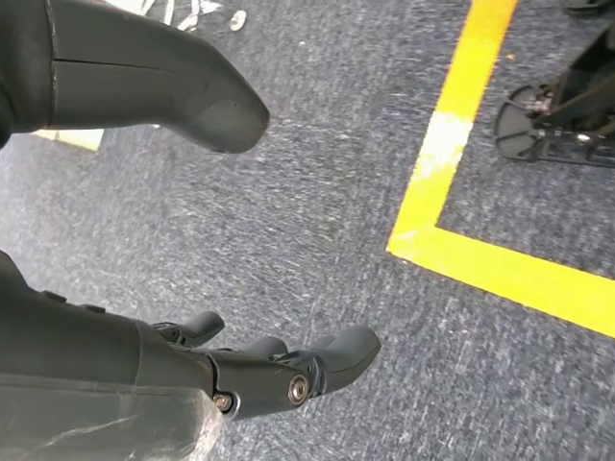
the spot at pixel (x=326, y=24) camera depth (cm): 85.7
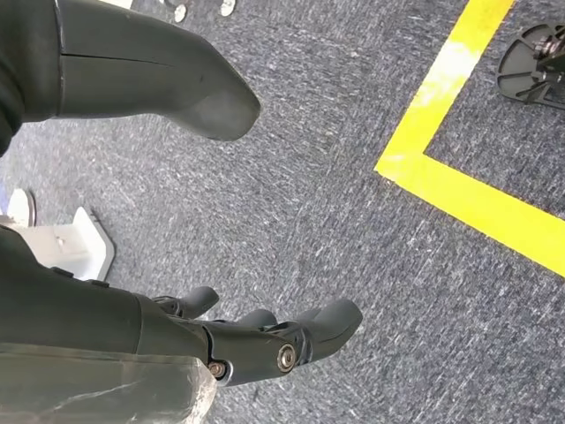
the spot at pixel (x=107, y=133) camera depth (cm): 135.7
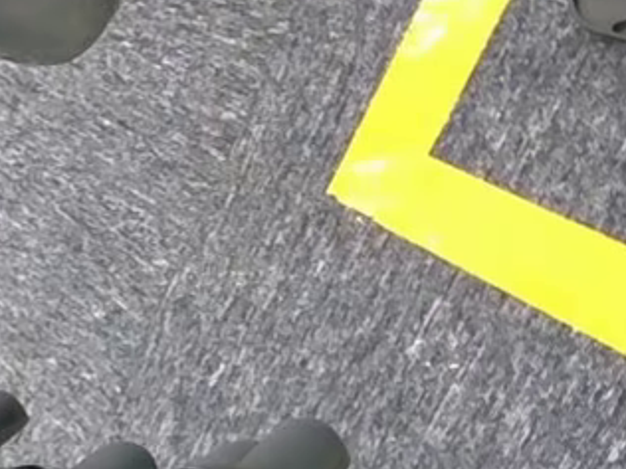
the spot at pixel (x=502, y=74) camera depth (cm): 68.0
